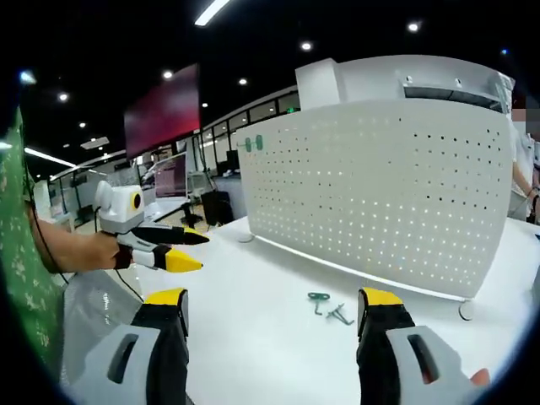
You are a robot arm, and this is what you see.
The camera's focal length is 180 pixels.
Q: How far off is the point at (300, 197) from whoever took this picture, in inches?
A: 16.9 in.
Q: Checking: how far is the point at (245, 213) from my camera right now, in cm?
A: 255.9 cm.
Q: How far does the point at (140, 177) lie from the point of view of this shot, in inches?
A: 172.5 in.
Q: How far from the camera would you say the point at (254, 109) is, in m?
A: 4.273 m.
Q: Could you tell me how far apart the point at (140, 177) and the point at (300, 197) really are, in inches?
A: 230.4 in.
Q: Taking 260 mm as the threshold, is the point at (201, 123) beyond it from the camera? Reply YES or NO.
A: YES.
